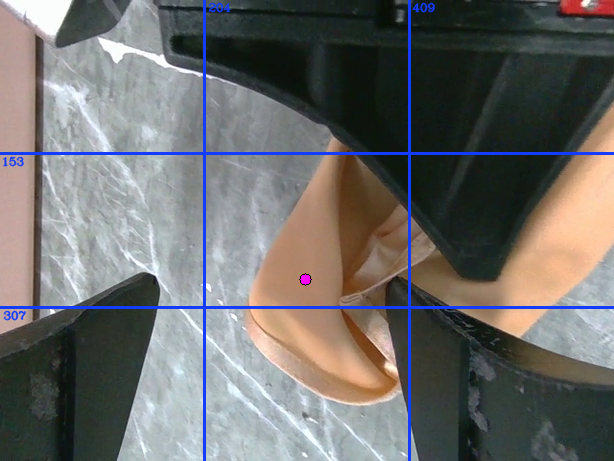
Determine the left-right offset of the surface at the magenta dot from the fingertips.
Right: 0.5 inches
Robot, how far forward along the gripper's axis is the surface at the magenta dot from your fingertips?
Roughly 0.3 inches
